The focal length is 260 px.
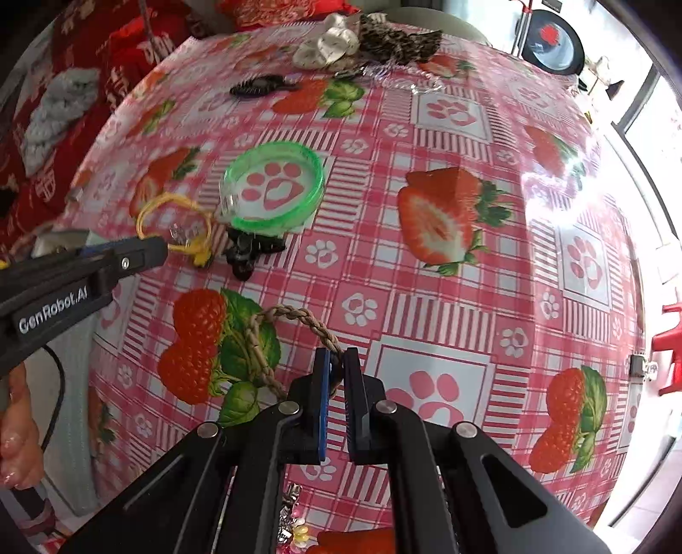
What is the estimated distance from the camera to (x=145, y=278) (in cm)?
16.7

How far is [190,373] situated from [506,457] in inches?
6.59

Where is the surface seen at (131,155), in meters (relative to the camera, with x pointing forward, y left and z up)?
(0.221, 0.254, 0.170)

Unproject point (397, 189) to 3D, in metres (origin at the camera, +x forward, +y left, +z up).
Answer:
(0.164, -0.043, 0.068)

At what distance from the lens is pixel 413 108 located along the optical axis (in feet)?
0.62

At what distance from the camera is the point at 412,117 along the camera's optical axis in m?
0.18

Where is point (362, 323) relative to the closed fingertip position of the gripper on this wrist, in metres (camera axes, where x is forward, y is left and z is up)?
(0.014, -0.015, 0.019)

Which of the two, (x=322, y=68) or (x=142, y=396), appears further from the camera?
(x=322, y=68)

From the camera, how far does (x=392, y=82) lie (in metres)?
0.20

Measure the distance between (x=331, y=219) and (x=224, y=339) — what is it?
10.0 cm

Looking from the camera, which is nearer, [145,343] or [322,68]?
[145,343]

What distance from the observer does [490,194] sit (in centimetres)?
15.8

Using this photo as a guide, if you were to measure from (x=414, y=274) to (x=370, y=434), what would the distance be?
0.333 ft

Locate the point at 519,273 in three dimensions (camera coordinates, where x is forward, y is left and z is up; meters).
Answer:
(0.139, -0.121, 0.011)

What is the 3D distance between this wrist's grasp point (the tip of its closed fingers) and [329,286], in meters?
0.04

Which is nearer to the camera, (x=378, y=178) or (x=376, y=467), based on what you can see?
(x=376, y=467)

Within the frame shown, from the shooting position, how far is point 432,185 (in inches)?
6.41

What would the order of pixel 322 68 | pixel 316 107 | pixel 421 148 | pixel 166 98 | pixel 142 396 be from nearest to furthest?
pixel 142 396 < pixel 421 148 < pixel 316 107 < pixel 322 68 < pixel 166 98

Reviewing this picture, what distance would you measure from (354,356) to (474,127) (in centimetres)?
22.1

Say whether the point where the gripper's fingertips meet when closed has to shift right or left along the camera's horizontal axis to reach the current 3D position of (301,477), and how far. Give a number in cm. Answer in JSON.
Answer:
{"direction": "left", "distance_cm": 2.0}

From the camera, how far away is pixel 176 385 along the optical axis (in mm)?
142

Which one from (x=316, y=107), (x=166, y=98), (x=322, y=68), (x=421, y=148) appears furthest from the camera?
(x=166, y=98)

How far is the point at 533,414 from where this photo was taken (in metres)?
0.12

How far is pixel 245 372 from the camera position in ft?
0.46

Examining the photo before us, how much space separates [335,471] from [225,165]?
23.3cm

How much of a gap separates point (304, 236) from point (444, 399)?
0.13 m

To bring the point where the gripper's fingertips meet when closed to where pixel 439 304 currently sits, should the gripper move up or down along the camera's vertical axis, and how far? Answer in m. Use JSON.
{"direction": "up", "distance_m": 0.029}
